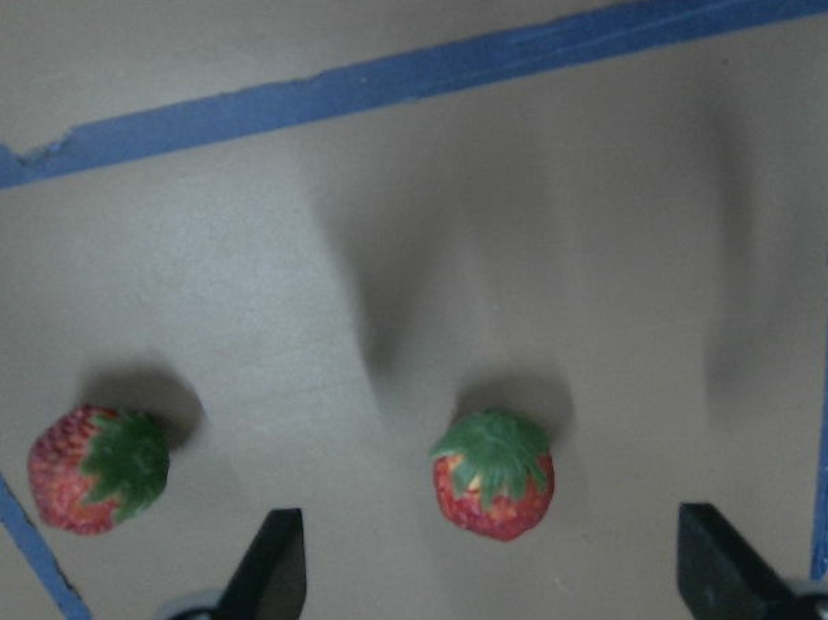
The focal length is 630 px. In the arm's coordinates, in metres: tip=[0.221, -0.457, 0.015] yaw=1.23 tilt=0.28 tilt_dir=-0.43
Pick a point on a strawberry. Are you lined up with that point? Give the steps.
Strawberry: at (99, 463)
Going straight down, the gripper lands at: (487, 522)
Error right in the image ≈ -0.093 m
Error up in the image ≈ 0.021 m
Image right, in the arm's axes = (cos(yaw), sin(yaw)) = (cos(1.23), sin(1.23)) = (0.334, 0.942)
Image up, in the arm's axes = (-sin(yaw), cos(yaw)) = (-0.942, 0.334)
Move = error right · image right + error up · image up = -0.093 · (0.334, 0.942) + 0.021 · (-0.942, 0.334) = (-0.051, -0.081) m
Goal = tip + move = (0.221, -0.457) + (-0.051, -0.081) = (0.170, -0.538) m
Distance to move = √((-0.051)² + (-0.081)²) = 0.096 m
Lined up (within 0.02 m)? 0.096 ≥ 0.02, so no
